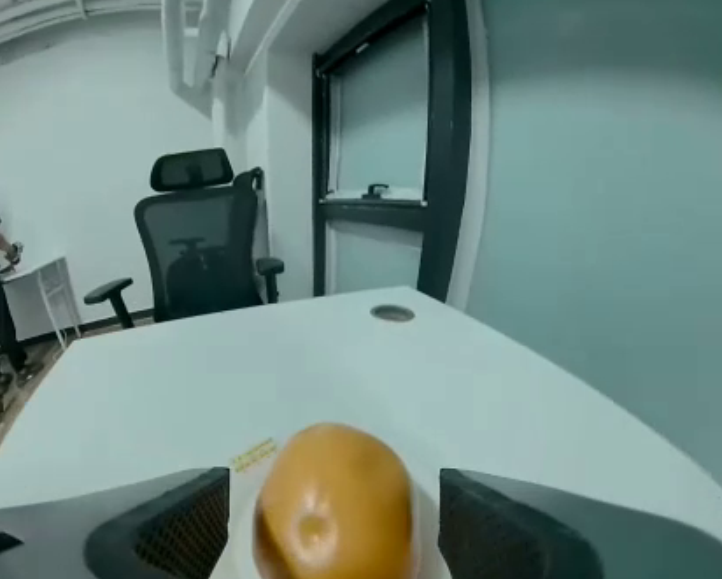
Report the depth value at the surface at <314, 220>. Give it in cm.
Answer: 159.9 cm
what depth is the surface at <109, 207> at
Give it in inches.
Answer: 64.4 in
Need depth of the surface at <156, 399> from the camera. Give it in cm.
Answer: 19.7 cm
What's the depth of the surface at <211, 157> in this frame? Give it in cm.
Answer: 102.0 cm
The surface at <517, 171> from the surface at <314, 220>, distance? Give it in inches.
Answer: 45.8 in
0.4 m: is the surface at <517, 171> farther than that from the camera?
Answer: yes
